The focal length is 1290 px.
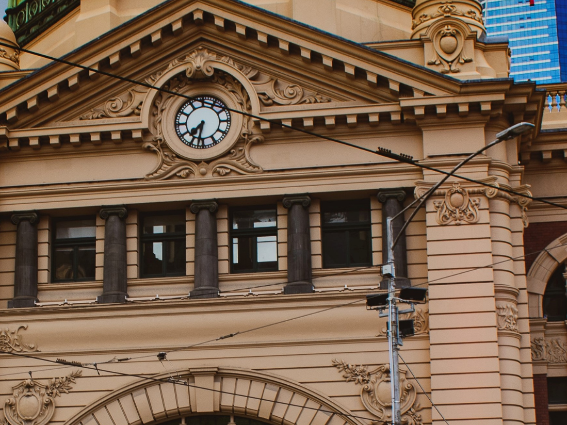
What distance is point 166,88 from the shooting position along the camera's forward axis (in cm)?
3253

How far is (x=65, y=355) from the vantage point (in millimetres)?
30948

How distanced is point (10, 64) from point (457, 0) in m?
11.9

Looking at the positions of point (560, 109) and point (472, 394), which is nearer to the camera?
point (472, 394)

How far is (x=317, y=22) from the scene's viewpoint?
35793mm

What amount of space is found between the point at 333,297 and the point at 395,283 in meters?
1.95

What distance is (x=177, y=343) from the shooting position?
30723mm

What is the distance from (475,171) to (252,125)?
550 centimetres

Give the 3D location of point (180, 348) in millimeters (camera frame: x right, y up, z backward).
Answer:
(-2442, -3239, -30668)

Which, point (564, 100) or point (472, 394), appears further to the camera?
point (564, 100)

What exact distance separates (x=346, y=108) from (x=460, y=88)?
2754mm

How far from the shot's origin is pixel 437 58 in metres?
32.1

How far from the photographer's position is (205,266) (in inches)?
1231

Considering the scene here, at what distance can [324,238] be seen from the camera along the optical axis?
104 feet

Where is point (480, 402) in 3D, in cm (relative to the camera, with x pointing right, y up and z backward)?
(437, -422, -2927)

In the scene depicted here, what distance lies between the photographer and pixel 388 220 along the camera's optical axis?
982 inches

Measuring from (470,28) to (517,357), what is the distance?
8.18 metres

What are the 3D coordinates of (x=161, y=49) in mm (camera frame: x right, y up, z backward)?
(-3071, 4127, -32484)

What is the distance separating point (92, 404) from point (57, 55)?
36.5ft

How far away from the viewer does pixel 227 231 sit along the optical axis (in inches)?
1253

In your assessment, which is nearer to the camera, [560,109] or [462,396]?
[462,396]
